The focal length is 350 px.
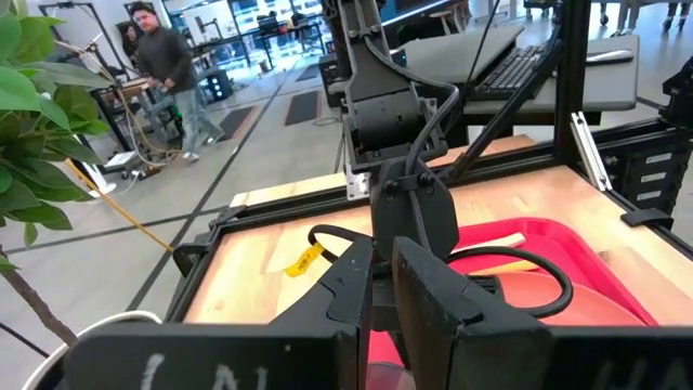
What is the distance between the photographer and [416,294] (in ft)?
0.257

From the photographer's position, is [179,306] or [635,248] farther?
[179,306]

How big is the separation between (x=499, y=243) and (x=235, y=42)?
594.2cm

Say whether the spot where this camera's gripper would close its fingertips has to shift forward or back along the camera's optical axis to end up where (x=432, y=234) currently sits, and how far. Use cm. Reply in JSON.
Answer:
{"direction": "forward", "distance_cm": 13.3}

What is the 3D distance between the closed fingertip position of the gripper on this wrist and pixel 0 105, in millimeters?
190

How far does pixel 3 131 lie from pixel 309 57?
19.686 ft

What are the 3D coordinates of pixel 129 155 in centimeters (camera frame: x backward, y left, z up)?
(-388.8, 246.0, 48.2)

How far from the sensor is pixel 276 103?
5.146m

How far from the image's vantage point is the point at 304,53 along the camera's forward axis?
568.9 cm

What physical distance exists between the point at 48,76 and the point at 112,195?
3.997 meters

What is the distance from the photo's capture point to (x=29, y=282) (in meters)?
2.421

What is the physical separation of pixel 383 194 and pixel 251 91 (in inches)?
244.34

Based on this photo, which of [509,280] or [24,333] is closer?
[509,280]

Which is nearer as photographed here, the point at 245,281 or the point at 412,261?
the point at 412,261

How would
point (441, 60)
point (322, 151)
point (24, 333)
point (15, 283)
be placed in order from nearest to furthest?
point (15, 283) → point (441, 60) → point (24, 333) → point (322, 151)

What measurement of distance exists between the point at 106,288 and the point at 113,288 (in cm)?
5.5

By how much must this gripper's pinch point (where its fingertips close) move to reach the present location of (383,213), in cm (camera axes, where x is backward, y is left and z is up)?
(-13.6, -1.4, 0.8)

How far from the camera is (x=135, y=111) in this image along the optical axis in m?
4.407

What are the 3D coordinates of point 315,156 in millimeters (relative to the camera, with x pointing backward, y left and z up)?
(-3229, 310, 386)

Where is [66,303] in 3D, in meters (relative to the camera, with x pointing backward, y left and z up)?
(-2.121, 1.732, -0.645)

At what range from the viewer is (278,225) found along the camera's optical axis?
740mm

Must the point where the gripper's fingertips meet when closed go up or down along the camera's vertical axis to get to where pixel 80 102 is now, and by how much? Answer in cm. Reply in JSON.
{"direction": "up", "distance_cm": 8.3}

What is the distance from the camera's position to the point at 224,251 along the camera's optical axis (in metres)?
0.700

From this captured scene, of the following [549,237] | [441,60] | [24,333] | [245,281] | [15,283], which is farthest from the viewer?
[24,333]

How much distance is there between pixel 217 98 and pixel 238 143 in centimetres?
236.0

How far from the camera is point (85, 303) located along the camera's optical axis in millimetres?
2082

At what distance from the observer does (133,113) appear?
4.391 m
